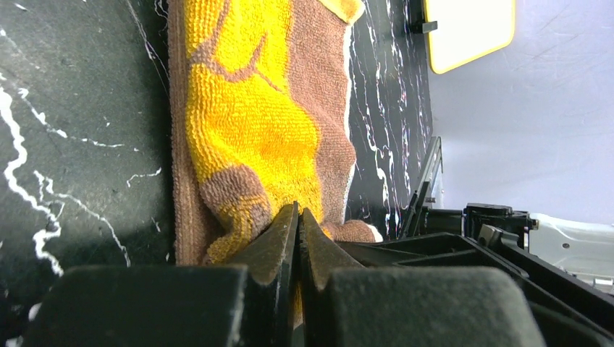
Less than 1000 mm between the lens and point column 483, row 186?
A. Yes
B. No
A
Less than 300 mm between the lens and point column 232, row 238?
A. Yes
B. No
A
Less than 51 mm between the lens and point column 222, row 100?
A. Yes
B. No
B
